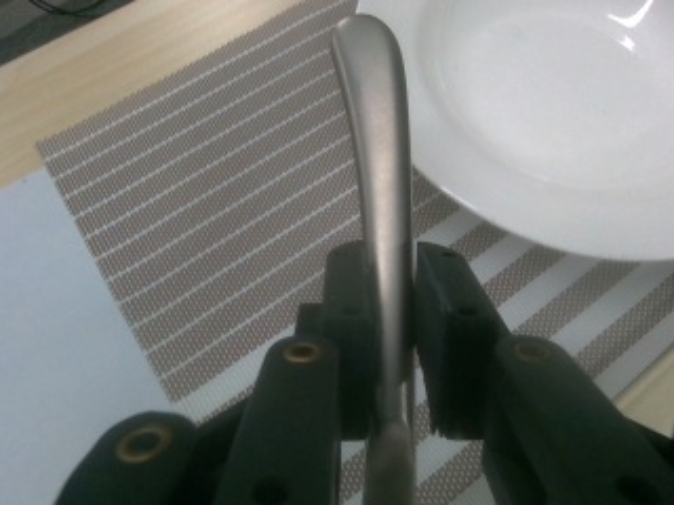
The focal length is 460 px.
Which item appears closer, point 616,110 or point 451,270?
point 451,270

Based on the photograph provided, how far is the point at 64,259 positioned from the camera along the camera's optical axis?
0.206 m

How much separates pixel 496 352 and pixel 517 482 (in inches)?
0.72

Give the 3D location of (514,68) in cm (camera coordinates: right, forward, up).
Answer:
(9.1, 23.0, 9.4)

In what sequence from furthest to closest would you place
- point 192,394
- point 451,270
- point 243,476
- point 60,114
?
point 60,114 > point 192,394 > point 451,270 > point 243,476

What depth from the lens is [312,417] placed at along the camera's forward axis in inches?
2.25

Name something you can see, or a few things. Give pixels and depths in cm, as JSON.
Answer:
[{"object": "metal handle", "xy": [380, 137], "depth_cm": 10.0}]

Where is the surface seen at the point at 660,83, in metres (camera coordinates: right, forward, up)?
(0.162, 0.223, 0.085)

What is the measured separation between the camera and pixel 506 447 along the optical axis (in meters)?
0.067

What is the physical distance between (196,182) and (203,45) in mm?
106

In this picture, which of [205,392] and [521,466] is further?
[205,392]

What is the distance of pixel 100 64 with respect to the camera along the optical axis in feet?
0.896

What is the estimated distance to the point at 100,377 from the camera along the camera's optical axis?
18.7 centimetres

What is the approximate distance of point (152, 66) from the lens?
0.889ft

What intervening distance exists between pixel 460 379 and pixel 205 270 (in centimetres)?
15.0

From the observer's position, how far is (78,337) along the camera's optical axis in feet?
0.634

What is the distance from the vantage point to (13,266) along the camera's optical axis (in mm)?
206

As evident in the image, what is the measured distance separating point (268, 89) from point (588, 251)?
170 mm
